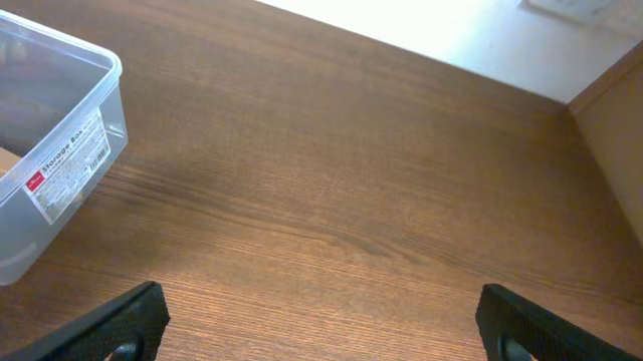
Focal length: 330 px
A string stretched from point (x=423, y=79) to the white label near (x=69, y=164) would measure 51.6 cm.
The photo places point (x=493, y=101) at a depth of 59.1 cm.
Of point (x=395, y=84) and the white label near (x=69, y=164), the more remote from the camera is point (x=395, y=84).
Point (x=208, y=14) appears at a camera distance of 50.2 cm.
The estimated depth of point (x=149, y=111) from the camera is 36.9 cm.
